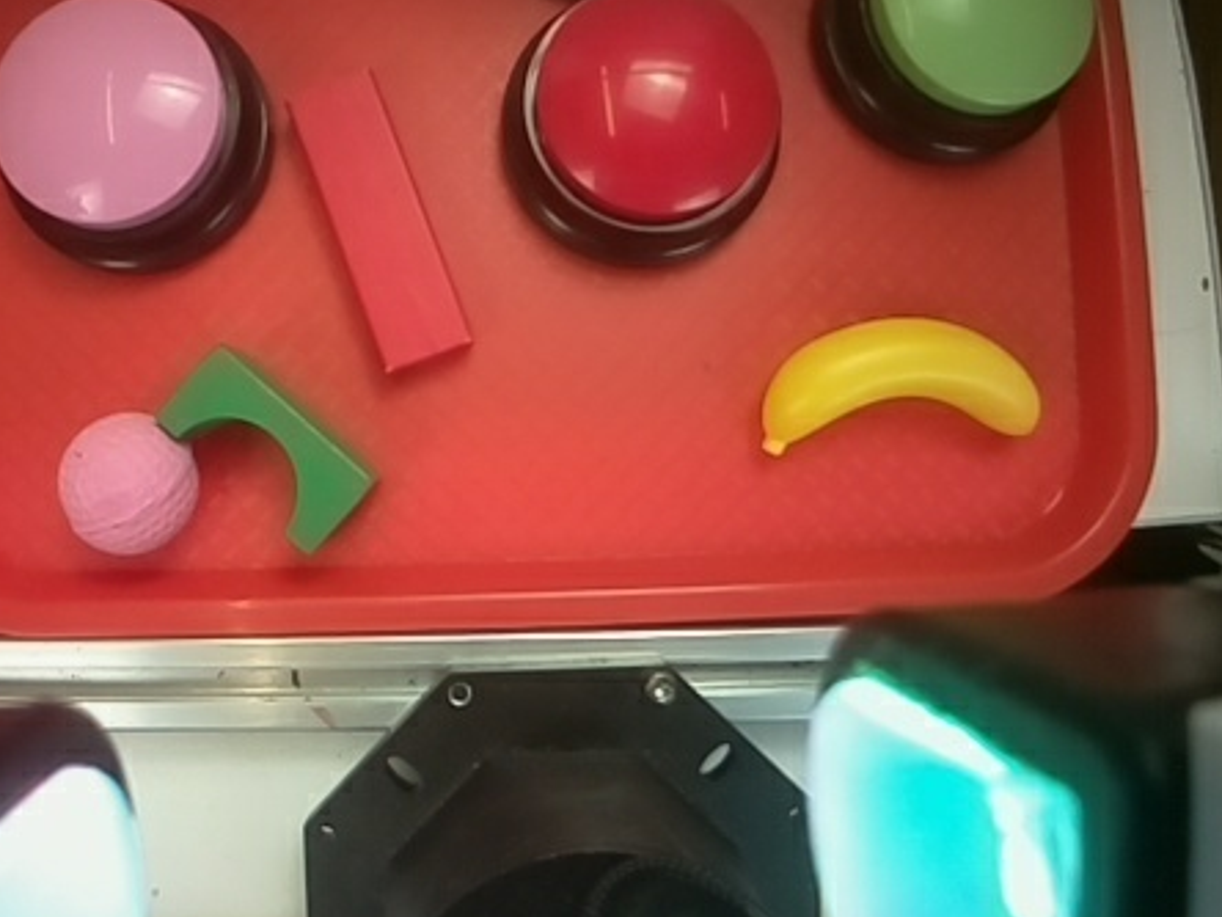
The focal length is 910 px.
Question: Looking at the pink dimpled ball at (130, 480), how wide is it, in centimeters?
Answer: ~4 centimeters

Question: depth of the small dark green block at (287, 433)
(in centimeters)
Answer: ~26 centimeters

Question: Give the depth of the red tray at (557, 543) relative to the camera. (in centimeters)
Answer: ~29 centimeters

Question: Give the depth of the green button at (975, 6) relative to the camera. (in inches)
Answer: ~10 inches

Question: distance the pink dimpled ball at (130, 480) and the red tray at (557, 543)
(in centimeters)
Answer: ~13 centimeters

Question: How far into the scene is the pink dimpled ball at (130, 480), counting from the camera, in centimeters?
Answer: ~25 centimeters

